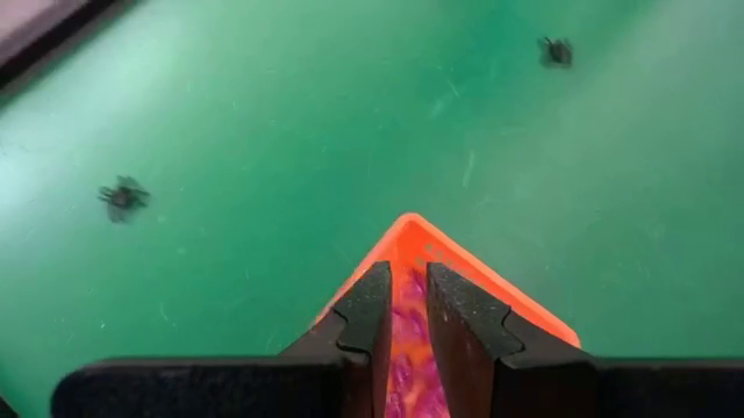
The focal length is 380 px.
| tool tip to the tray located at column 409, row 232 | 10.4 centimeters. |
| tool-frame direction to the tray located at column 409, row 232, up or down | Down. |
